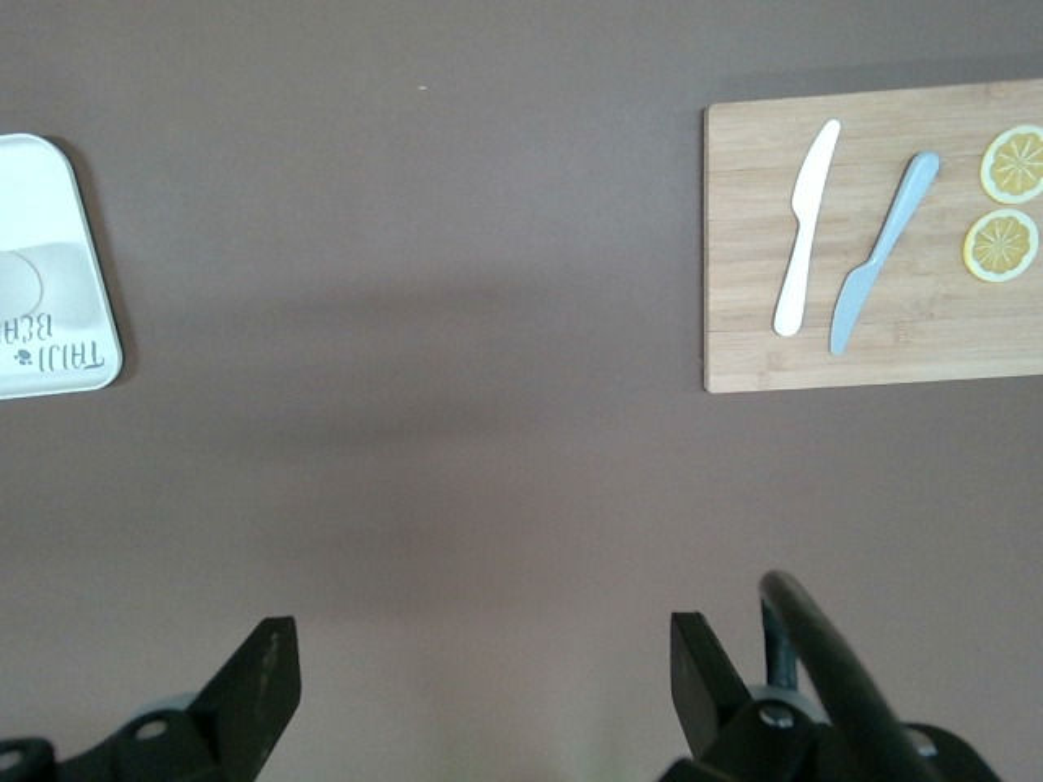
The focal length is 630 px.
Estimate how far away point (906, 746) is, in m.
0.09
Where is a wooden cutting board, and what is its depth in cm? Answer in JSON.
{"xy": [932, 321], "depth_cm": 53.1}
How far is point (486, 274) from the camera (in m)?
0.55
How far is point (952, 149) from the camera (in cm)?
49.7
